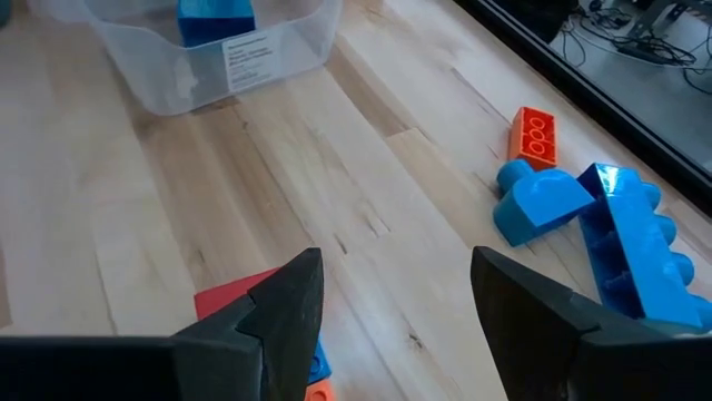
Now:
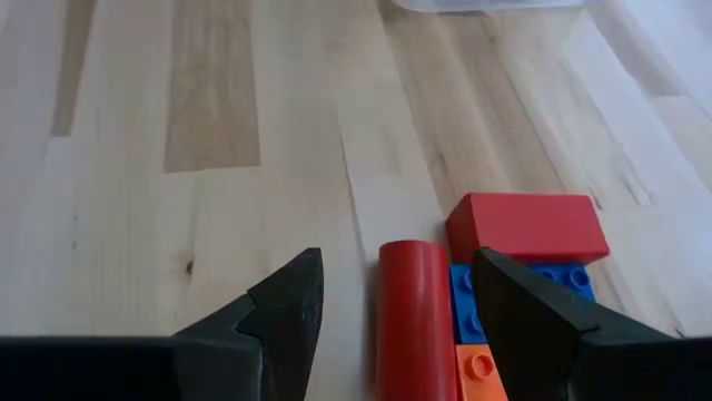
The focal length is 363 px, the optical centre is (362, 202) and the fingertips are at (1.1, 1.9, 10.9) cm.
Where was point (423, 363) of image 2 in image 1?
out of view
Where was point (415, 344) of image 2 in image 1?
out of view
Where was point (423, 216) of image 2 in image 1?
[182, 312]
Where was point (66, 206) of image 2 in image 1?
out of view
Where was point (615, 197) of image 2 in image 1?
[358, 237]
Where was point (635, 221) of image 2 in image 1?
[376, 252]
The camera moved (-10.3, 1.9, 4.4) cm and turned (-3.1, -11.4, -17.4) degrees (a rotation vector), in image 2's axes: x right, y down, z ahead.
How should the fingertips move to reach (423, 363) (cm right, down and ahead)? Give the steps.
In image 1: out of view, so can't triangulate
Estimated depth ≈ 12.5 cm
Right of the camera = (x - centre x) × depth / focal length = (423 - 362) × 12.5 / 363 = 2.1 cm
Down from the camera = (y - centre y) × depth / focal length = (363 - 202) × 12.5 / 363 = 5.5 cm
From the fingertips = (right, down, depth) - fingertips = (2.1, 5.5, 12.5) - (1.1, 1.9, 10.9) = (1.0, 3.6, 1.6) cm
Between the fingers? no
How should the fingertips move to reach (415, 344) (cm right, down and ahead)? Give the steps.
In image 1: out of view, so can't triangulate
Estimated depth ≈ 12.8 cm
Right of the camera = (x - centre x) × depth / focal length = (415 - 362) × 12.8 / 363 = 1.9 cm
Down from the camera = (y - centre y) × depth / focal length = (344 - 202) × 12.8 / 363 = 5.0 cm
From the fingertips = (right, down, depth) - fingertips = (1.9, 5.0, 12.8) - (1.1, 1.9, 10.9) = (0.8, 3.1, 1.9) cm
Between the fingers? no
